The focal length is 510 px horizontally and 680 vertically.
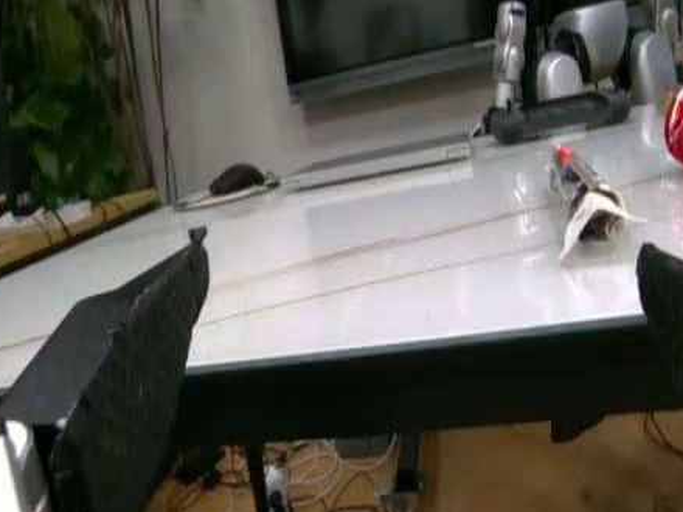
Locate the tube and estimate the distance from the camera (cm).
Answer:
(582,204), 31.2 cm

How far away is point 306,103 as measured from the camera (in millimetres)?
2695

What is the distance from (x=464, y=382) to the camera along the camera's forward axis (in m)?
0.266

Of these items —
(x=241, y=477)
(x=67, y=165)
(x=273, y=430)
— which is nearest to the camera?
(x=273, y=430)

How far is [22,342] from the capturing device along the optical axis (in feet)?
1.385

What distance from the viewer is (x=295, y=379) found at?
29.0cm

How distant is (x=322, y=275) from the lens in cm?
40.2

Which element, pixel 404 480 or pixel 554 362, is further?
pixel 404 480

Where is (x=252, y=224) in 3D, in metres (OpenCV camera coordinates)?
(-0.117, -0.032, 0.664)

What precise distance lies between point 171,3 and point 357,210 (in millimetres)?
2553

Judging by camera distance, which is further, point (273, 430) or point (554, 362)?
point (273, 430)

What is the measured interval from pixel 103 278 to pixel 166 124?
7.296 feet

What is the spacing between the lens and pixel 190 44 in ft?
9.098

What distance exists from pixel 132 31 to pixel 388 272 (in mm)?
2710

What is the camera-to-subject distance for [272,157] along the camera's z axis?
2.765 meters

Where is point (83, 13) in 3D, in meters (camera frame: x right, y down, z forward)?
(-1.276, -0.901, 2.519)

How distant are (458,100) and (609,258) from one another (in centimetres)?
233.5

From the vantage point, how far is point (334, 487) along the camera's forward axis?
156.5cm
